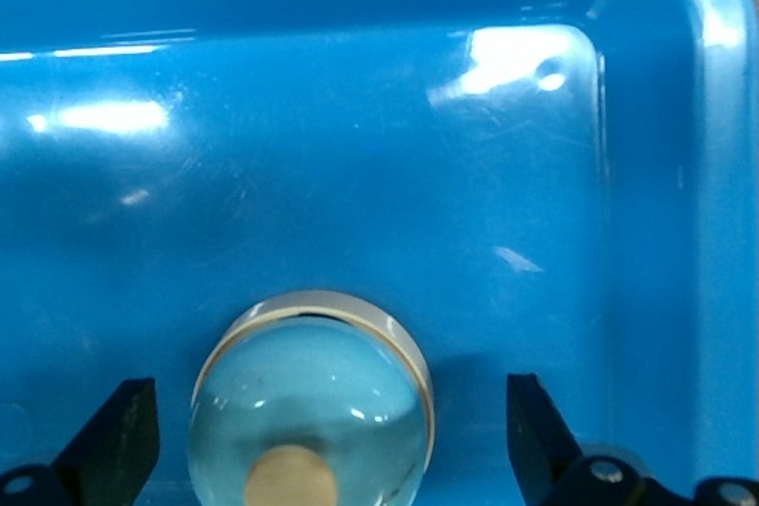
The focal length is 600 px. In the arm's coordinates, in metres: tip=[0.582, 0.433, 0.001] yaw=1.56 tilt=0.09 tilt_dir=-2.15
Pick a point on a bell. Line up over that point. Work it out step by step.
Bell: pixel (311, 423)
Where the gripper would land: (331, 386)
Error right in the image ~ 0.000 m
Error up in the image ~ 0.006 m, ignoring height (the point only appears below the landing spot because of the viewpoint)
Image right, in the arm's axes = (cos(yaw), sin(yaw)) = (cos(1.56), sin(1.56)) = (0.011, 1.000)
Image up, in the arm's axes = (-sin(yaw), cos(yaw)) = (-1.000, 0.011)
Move = error right * image right + error up * image up = 0.000 * (0.011, 1.000) + 0.006 * (-1.000, 0.011) = (-0.006, 0.000) m
Target = tip + move = (0.582, 0.433) + (-0.006, 0.000) = (0.576, 0.433) m
Distance to move = sqrt((-0.006)**2 + 0.000**2) = 0.006 m
Lined up before the move (within 0.02 m)? 0.006 < 0.02, so yes
